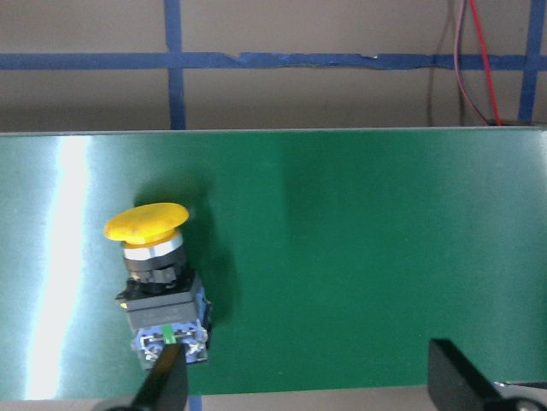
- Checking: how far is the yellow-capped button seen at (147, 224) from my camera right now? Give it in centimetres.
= 18.7
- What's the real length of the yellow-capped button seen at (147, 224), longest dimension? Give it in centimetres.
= 4.0
